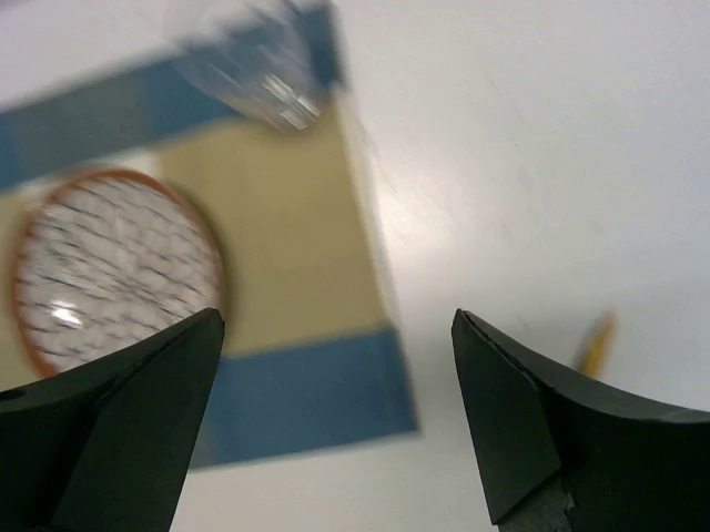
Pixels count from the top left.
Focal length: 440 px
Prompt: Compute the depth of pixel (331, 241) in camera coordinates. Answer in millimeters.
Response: 359 millimeters

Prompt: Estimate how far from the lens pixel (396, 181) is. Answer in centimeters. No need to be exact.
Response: 35 centimeters

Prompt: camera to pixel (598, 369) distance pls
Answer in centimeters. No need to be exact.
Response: 32 centimeters

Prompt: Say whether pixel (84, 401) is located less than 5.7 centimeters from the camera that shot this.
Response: no

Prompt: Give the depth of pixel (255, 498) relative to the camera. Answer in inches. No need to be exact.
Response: 15 inches

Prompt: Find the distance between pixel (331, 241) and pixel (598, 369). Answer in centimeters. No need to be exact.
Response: 23 centimeters

